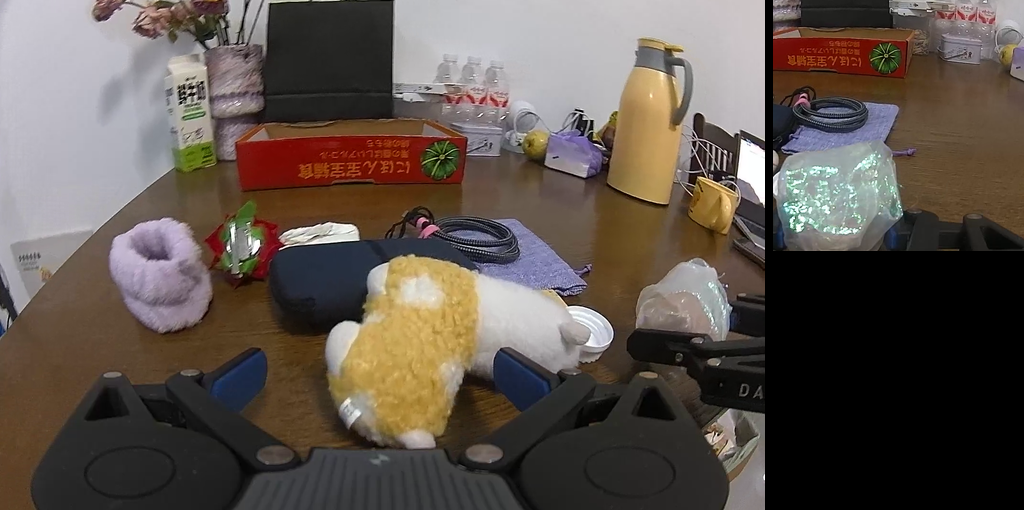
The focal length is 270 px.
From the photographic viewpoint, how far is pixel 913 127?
1.073 ft

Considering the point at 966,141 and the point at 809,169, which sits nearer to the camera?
the point at 809,169

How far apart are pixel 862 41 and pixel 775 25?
1.335ft

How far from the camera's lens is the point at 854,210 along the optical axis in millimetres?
99

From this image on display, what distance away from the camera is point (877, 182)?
0.352 feet

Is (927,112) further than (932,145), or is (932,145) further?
(927,112)

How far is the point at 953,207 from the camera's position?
20.6 cm

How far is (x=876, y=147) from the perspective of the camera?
0.118 m

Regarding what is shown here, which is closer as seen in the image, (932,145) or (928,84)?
(932,145)

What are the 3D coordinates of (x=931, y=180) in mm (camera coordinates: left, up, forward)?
(-29, -47, 236)

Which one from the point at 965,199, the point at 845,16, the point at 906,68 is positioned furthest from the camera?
the point at 845,16

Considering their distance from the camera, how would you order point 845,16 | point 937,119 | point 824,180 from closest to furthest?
point 824,180 → point 937,119 → point 845,16

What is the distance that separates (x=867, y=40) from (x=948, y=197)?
1.172 ft

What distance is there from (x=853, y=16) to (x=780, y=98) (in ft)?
1.359

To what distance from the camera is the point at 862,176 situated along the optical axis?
107 millimetres

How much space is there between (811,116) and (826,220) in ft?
0.716

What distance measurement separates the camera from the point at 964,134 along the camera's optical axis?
32.2cm

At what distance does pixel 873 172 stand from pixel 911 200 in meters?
0.111

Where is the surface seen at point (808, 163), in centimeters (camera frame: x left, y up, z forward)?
(3.6, -1.5, 10.6)

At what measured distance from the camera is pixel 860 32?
2.298 ft

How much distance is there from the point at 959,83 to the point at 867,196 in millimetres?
450

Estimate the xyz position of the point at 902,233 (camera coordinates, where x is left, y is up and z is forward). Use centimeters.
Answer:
(-0.3, -4.0, 9.8)

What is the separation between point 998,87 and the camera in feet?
1.701
